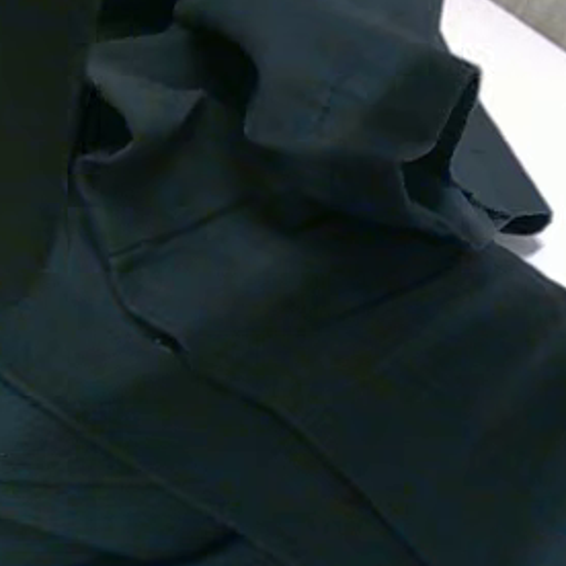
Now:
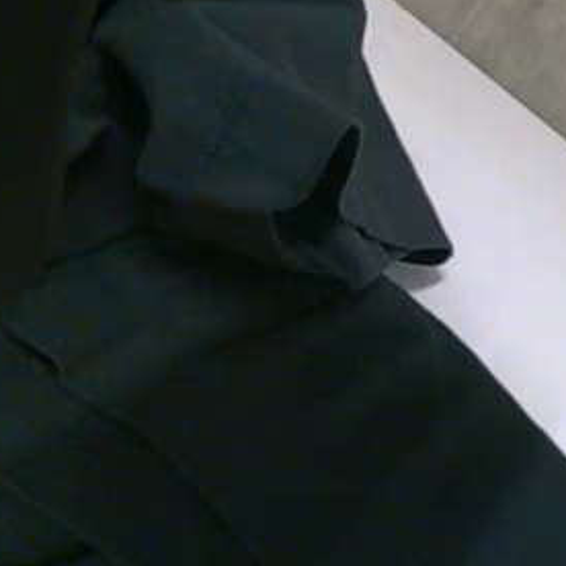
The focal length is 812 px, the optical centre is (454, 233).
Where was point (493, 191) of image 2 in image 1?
out of view
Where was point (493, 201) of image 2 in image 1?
out of view
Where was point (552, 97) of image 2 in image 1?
out of view
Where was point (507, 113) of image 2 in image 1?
out of view
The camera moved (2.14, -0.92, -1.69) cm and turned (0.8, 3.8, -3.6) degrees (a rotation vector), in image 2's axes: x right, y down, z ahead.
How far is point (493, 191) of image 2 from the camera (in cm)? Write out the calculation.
Same point in image 1: out of view, so can't triangulate
Depth ≈ 59.0 cm
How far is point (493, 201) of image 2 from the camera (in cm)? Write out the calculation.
Same point in image 1: out of view, so can't triangulate
Depth ≈ 58.0 cm
